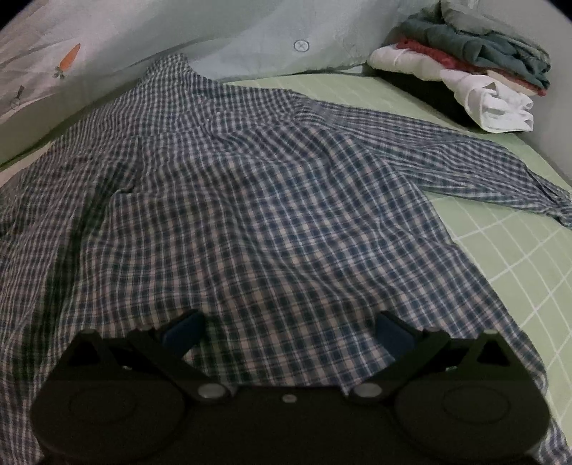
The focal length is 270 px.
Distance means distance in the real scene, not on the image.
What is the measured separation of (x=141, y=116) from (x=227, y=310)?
0.305 meters

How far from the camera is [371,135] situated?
0.902ft

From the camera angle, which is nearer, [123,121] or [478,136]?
[123,121]

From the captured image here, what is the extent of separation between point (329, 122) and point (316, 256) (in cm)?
17.8

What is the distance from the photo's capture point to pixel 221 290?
0.151 meters

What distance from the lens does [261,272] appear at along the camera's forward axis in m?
0.153

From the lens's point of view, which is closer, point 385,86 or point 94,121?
point 94,121

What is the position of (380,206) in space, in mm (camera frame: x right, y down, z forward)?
(68, -30, 192)

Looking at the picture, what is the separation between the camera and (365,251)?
6.78 inches

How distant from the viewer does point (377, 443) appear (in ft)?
0.125

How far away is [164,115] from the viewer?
0.298m

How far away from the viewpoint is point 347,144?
215 mm

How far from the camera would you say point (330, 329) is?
137 mm

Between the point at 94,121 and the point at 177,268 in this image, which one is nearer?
the point at 177,268

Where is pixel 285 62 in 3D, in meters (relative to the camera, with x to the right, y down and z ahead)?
(-0.010, -0.355, 0.427)

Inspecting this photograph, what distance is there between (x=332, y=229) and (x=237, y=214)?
6.9 centimetres

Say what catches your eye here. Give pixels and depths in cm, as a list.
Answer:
- blue-and-white checked shirt (250,200): 20.0 cm
- green gridded bed sheet (518,258): 17.7 cm
- pale pillow (250,36): 37.2 cm
